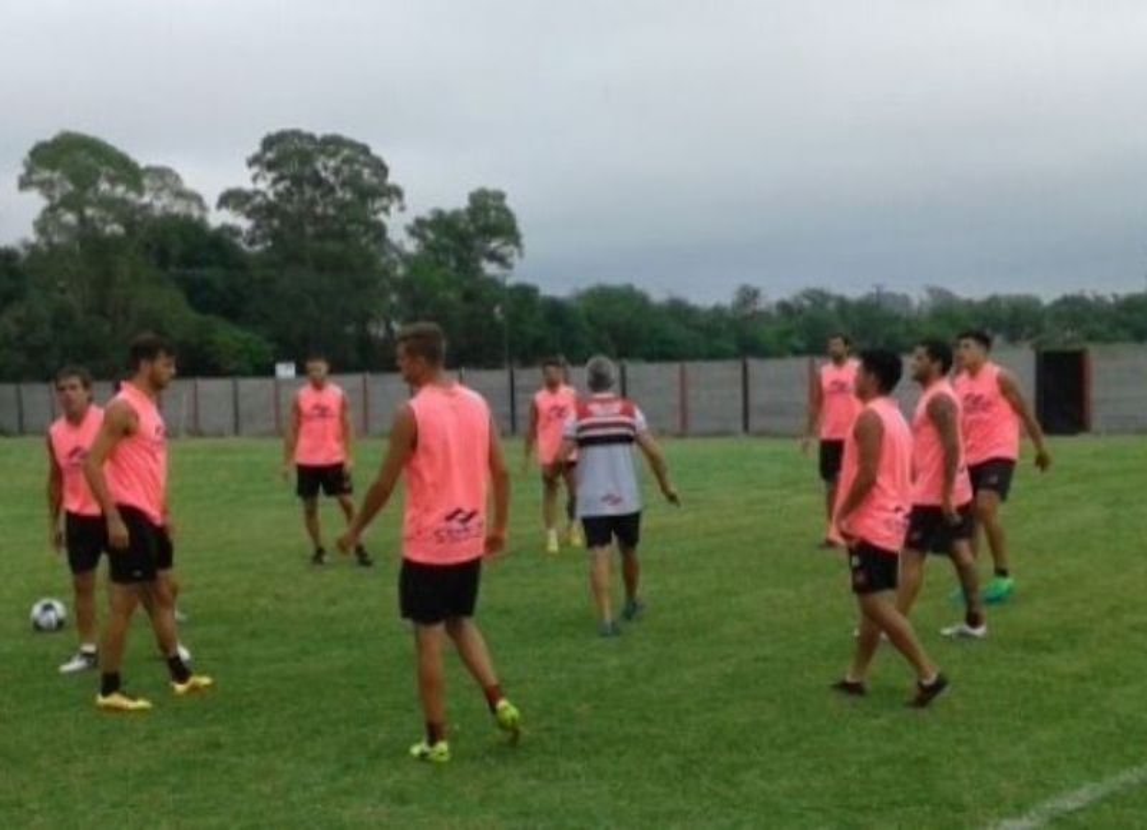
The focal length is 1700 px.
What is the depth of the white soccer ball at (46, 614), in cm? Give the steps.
Edges: (29, 614), (67, 614)
Real size ~ 28.9 cm
Apparent size = 67 - 29 = 38 px
Distance = focal length * real size / apparent size = 1700 * 28.9 / 38 = 1292.9 cm
